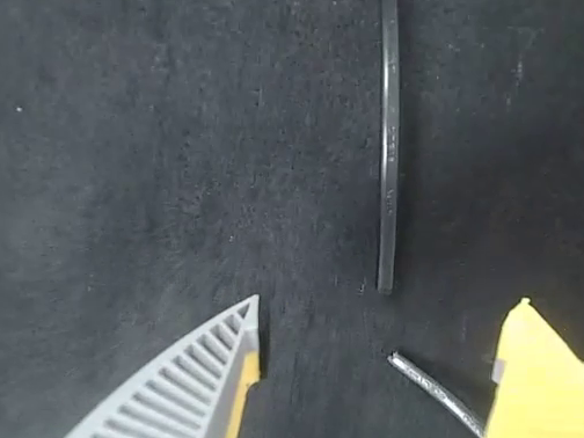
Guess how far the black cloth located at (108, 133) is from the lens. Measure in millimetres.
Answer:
~162 mm
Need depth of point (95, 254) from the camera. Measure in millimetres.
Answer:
~166 mm
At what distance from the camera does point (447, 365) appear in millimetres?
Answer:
~173 mm
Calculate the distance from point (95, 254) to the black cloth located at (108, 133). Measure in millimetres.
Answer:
~38 mm
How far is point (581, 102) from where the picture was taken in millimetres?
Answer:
~165 mm
